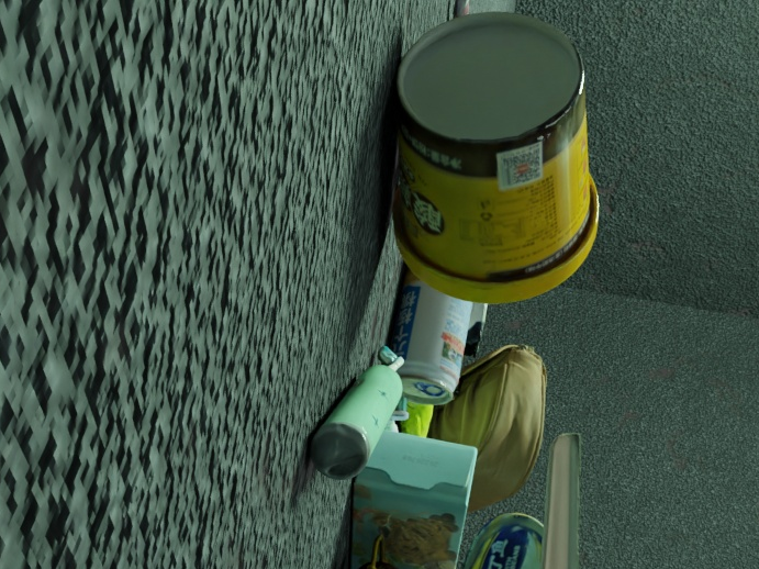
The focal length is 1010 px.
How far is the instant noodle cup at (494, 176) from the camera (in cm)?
54.1
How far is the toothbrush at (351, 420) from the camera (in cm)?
53.5
